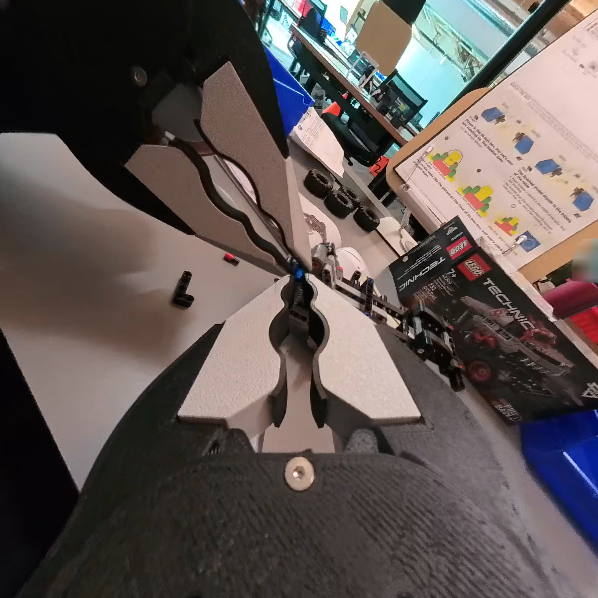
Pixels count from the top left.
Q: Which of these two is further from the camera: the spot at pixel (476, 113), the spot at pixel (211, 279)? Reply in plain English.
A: Between the spot at pixel (476, 113) and the spot at pixel (211, 279), the one lying at greater depth is the spot at pixel (476, 113).
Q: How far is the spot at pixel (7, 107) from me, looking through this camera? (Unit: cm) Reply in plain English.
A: The depth at the spot at pixel (7, 107) is 10.1 cm.
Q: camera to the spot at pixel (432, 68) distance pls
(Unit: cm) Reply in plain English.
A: From the viewpoint of this photo, the spot at pixel (432, 68) is 479.6 cm away.
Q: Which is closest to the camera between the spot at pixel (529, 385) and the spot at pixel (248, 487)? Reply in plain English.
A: Of the spot at pixel (529, 385) and the spot at pixel (248, 487), nearest the camera position is the spot at pixel (248, 487).
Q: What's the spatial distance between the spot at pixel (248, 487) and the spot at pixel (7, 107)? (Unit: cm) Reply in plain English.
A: Straight-line distance, the spot at pixel (248, 487) to the spot at pixel (7, 107): 16.5 cm.
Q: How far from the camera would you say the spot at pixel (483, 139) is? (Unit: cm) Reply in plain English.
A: The depth at the spot at pixel (483, 139) is 45.2 cm.
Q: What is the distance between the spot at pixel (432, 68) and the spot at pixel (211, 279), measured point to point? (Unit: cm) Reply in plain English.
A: The spot at pixel (211, 279) lies at a distance from the spot at pixel (432, 68) of about 685.9 cm.
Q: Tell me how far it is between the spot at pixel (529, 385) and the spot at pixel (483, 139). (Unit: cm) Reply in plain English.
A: distance from the spot at pixel (529, 385) to the spot at pixel (483, 139) is roughly 42.3 cm
